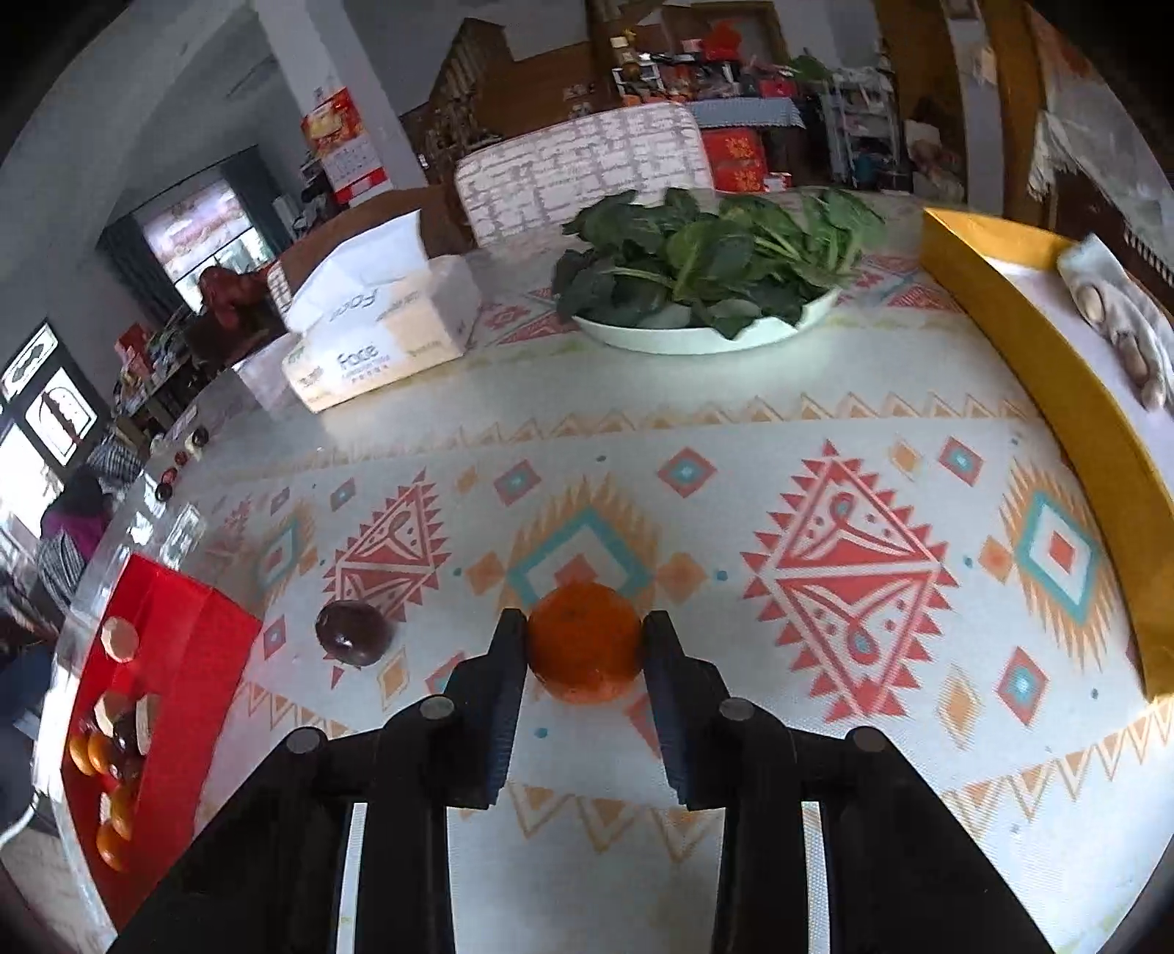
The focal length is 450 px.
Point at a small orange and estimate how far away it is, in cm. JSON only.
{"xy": [585, 630], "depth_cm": 10.6}
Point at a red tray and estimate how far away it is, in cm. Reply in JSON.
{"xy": [202, 641], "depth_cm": 14.9}
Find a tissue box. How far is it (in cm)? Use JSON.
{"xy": [397, 329], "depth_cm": 25.6}
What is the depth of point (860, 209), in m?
0.157
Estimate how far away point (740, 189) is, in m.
1.537
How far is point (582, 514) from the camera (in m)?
0.168
